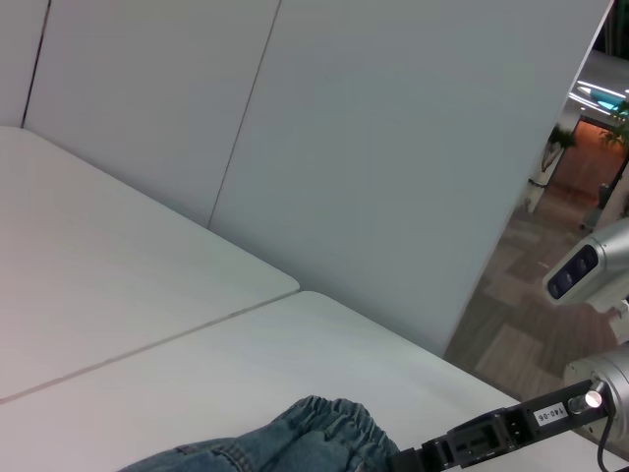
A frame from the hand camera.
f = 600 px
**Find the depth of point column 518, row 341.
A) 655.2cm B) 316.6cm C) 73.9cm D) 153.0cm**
B

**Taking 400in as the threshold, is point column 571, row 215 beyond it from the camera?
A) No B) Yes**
A

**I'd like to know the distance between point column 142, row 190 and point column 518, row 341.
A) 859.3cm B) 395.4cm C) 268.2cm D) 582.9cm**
C

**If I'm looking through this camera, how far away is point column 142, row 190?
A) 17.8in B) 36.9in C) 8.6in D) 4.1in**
B

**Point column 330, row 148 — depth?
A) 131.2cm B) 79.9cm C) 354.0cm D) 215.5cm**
B

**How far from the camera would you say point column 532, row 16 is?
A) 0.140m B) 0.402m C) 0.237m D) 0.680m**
D

